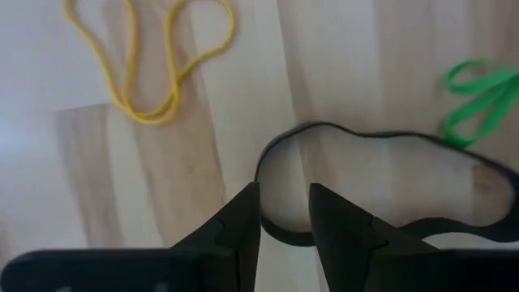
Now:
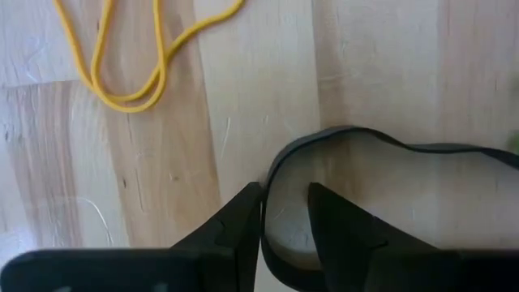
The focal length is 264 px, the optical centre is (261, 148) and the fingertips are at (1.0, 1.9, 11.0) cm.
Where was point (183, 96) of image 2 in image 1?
[192, 110]
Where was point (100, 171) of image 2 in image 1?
[131, 171]
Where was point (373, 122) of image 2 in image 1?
[334, 117]
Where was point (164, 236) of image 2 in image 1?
[183, 219]
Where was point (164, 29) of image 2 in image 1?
[175, 61]
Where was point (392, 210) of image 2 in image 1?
[355, 185]
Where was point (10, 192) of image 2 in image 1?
[64, 196]
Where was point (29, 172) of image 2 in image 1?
[77, 176]
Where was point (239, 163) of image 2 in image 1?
[236, 155]
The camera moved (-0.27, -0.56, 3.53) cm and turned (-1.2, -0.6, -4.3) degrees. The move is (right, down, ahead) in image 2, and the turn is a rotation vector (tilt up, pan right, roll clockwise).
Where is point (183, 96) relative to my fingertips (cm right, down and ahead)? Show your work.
In image 1: (192, 110)
Lens distortion: small
Corrected for the turn = (192, 110) rotated by (1.2, 0.6, 4.3) degrees = (198, 99)
Shift in x = 198 − 183 = 15 px
Pixels from centre = 198 − 261 = -63 px
Depth = (focal length × move right − pixels from centre × move ahead) / shift = (264 × (-0.27) − (-63) × 3.53) / 15 = (-71.28 − (-222.39)) / 15 = 151.11 / 15 = 10.1 cm
Right of the camera = (x − centre x) × depth / focal length = (183 − 261) × 10.1 / 264 = -3.0 cm
Down from the camera = (y − centre y) × depth / focal length = (96 − 148) × 10.1 / 264 = -2.0 cm
Offset = (right, down, depth) − fingertips = (-3.0, -2.0, 10.1) − (1.0, 1.9, 11.0) = (-4.0, -3.9, -0.9) cm
Between the fingers? no
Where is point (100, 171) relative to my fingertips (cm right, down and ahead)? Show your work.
In image 1: (131, 171)
Lens distortion: small
Corrected for the turn = (131, 171) rotated by (1.2, 0.6, 4.3) degrees = (133, 156)
Shift in x = 133 − 100 = 33 px
Pixels from centre = 133 − 261 = -128 px
Depth = (focal length × move right − pixels from centre × move ahead) / shift = (264 × (-0.27) − (-128) × 3.53) / 33 = (-71.28 − (-451.84)) / 33 = 380.56 / 33 = 11.5 cm
Right of the camera = (x − centre x) × depth / focal length = (100 − 261) × 11.5 / 264 = -7.0 cm
Down from the camera = (y − centre y) × depth / focal length = (171 − 148) × 11.5 / 264 = 1.0 cm
Offset = (right, down, depth) − fingertips = (-7.0, 1.0, 11.5) − (1.0, 1.9, 11.0) = (-8.0, -0.9, 0.5) cm
Between the fingers? no
